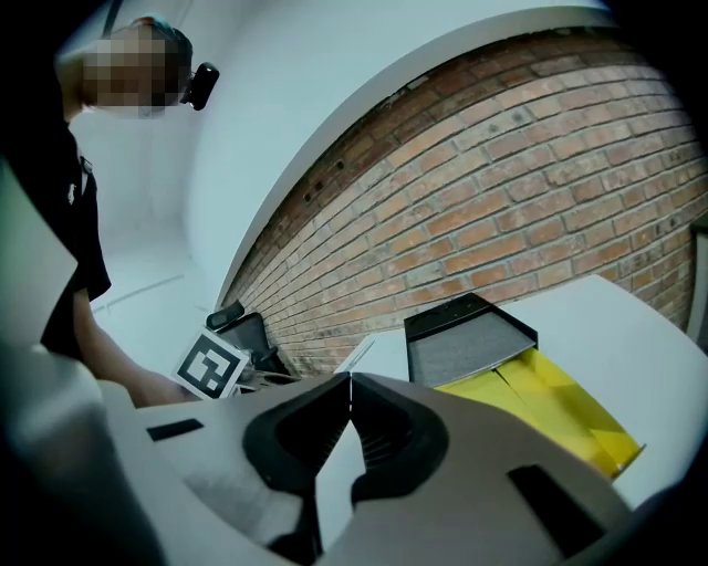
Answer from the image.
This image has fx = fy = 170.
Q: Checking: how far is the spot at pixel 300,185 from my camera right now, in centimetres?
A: ~62.5cm
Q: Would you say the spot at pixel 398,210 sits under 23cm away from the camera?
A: no
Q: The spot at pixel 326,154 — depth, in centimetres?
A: ~51.5cm
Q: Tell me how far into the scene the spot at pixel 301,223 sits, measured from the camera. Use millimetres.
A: ~689mm
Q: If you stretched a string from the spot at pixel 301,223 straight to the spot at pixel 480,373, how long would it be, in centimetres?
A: ~76.1cm
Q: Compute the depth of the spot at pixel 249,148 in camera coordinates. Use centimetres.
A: ~53.2cm
